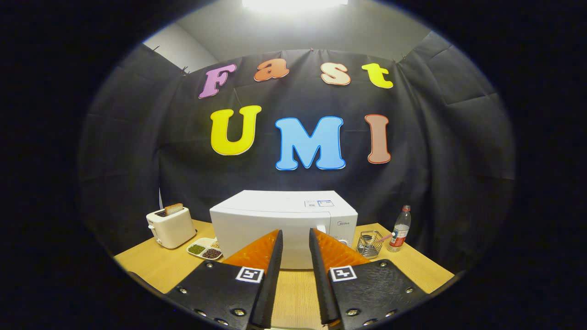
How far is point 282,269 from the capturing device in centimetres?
36.6

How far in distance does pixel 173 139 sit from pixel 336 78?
3.579ft

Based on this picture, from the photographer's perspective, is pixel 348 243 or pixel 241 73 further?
pixel 241 73

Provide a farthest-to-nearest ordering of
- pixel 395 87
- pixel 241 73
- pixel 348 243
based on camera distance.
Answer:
pixel 241 73 > pixel 395 87 > pixel 348 243

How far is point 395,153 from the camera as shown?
0.658 metres

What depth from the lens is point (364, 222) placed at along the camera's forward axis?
68.1 centimetres

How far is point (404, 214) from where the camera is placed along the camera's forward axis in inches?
15.09

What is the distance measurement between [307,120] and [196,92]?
2.702 ft

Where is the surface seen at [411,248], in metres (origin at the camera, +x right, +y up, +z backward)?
(0.452, -0.351, -0.382)

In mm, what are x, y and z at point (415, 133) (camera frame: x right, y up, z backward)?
(655, 238, -620)

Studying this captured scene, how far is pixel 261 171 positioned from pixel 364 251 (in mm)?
611

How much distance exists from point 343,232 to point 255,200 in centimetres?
28.1

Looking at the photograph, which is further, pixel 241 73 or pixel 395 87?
pixel 241 73

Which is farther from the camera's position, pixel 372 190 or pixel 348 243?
pixel 372 190

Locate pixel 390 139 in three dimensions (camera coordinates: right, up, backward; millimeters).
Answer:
(485, 191, -664)

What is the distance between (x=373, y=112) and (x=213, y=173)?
938 millimetres

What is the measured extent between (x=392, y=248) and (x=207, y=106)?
4.089 feet

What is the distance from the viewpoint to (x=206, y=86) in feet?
2.392

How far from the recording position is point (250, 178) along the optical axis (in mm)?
737

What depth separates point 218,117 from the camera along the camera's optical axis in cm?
72.7

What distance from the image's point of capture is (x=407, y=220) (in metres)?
0.371

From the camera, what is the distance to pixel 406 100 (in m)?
0.628

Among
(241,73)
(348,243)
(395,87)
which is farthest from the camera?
(241,73)
